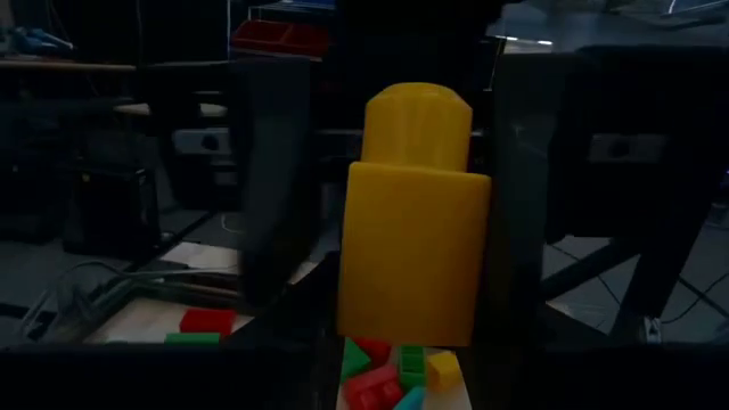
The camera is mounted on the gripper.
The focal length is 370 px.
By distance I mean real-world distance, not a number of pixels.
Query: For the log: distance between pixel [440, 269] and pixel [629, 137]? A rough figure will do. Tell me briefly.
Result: Around 8cm.
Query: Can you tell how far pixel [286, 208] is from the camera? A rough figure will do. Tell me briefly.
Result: That's 7cm.
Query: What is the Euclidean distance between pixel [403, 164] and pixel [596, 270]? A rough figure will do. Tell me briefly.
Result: Straight line: 50cm.
